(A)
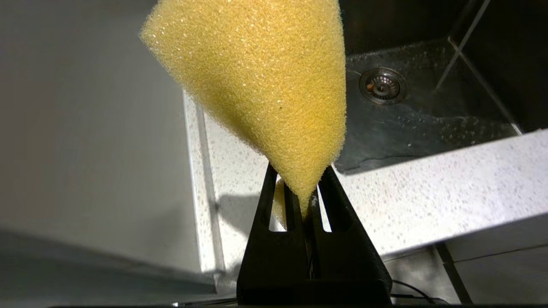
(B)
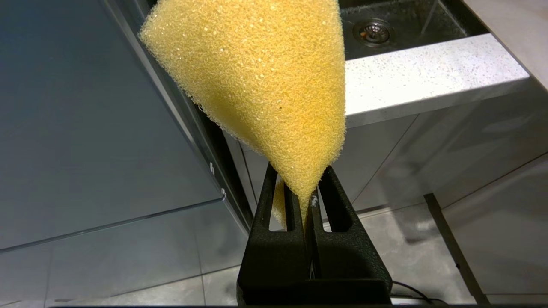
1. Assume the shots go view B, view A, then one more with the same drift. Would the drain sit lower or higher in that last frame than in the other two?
lower
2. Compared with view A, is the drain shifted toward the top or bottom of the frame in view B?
top
